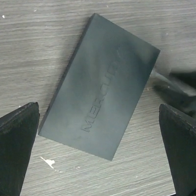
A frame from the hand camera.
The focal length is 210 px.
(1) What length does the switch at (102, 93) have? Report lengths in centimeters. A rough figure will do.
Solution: 16 cm
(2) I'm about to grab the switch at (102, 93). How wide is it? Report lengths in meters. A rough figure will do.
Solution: 0.10 m
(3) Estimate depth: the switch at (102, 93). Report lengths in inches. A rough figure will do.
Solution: 10 in
